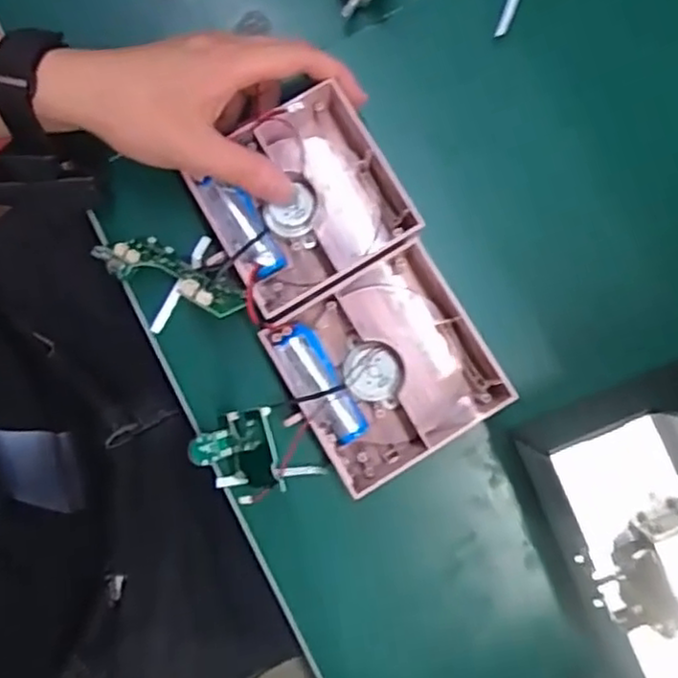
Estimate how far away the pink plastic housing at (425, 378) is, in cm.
38.4
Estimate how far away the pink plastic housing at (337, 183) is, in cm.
40.1
